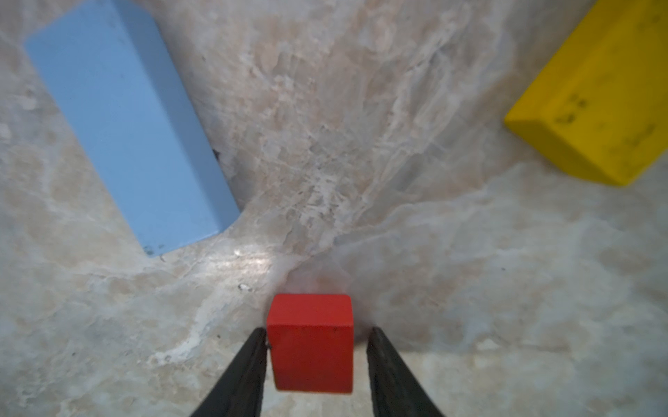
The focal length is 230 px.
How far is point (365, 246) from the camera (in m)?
0.085
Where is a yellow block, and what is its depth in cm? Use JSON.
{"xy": [590, 113], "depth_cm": 5.5}
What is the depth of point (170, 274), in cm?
9.4
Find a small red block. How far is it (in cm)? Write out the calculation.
Pixel: (309, 320)
Endpoints: (269, 343), (353, 343)
Span in the image = 353 − 269 = 84 px
Physical span ≈ 2.9 cm
Distance from the camera = focal length × physical span ÷ span in the image = 230 × 2.9 ÷ 84 = 7.9 cm
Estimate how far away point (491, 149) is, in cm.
7.2
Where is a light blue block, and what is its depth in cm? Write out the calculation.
Pixel: (101, 58)
Endpoints: (87, 155), (187, 96)
Span in the image = √((187 − 87)² + (155 − 96)²) = 116 px
Physical span ≈ 3.2 cm
Distance from the camera = focal length × physical span ÷ span in the image = 230 × 3.2 ÷ 116 = 6.3 cm
